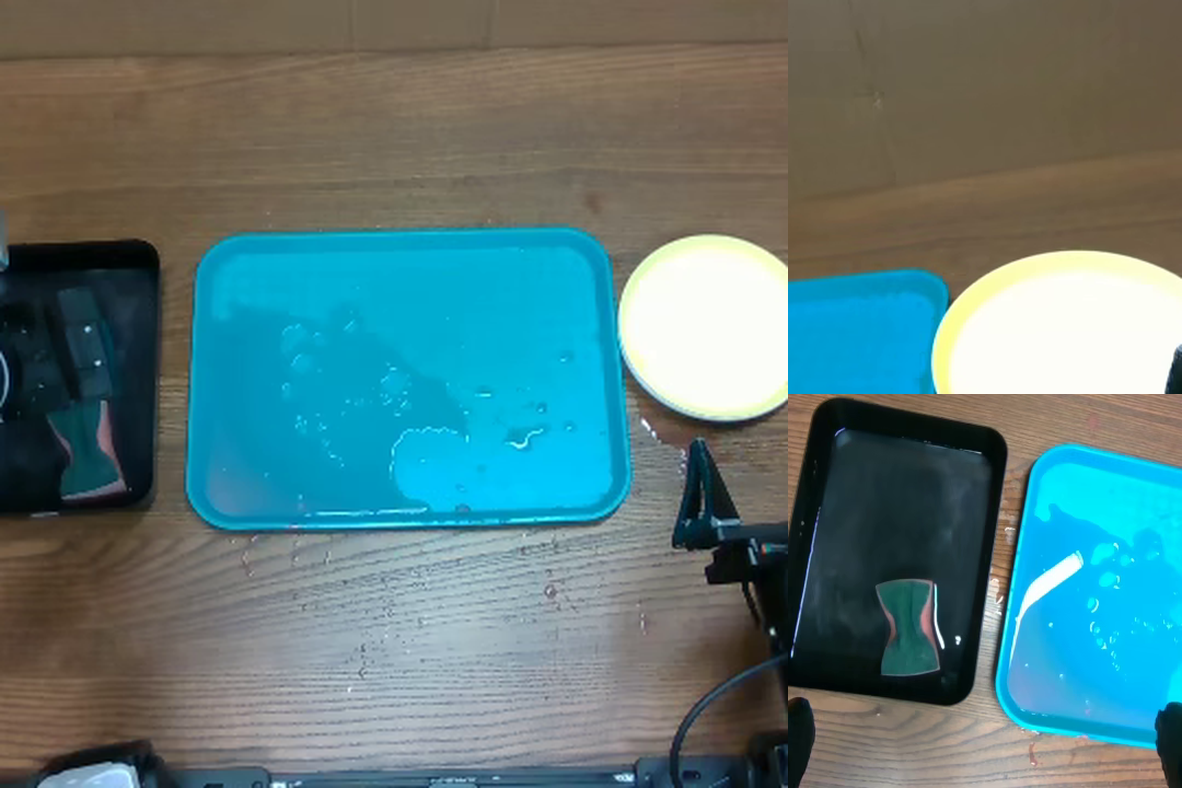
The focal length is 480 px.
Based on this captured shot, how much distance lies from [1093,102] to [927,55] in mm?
211

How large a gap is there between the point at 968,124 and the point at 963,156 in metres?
0.045

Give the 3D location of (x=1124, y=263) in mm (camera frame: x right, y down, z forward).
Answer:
(102, 49, 363)

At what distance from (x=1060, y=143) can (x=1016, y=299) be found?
0.983ft

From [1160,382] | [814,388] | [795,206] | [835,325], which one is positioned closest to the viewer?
[1160,382]

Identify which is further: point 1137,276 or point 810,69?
point 810,69

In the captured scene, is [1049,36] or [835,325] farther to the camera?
[1049,36]

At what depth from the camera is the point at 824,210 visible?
2.011ft

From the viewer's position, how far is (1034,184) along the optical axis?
0.584 metres

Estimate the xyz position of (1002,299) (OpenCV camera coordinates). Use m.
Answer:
(0.013, 0.078, 0.365)

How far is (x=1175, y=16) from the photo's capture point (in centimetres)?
54.6

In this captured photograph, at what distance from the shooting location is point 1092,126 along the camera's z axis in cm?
60.6

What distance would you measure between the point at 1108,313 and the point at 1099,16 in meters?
0.354

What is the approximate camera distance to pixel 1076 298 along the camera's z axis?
0.360 metres

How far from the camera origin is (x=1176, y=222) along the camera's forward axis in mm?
459

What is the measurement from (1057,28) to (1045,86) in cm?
6.9

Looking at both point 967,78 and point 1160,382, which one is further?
point 967,78

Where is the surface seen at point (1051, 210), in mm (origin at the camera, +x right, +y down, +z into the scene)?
(70, 15, 517)

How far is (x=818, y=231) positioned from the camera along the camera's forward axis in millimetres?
564

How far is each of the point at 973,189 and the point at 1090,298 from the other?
10.72 inches

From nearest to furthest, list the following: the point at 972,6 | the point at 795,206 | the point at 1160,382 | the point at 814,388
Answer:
the point at 1160,382, the point at 814,388, the point at 972,6, the point at 795,206

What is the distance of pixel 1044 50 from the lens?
1.864 feet

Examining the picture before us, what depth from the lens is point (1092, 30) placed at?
0.556 metres
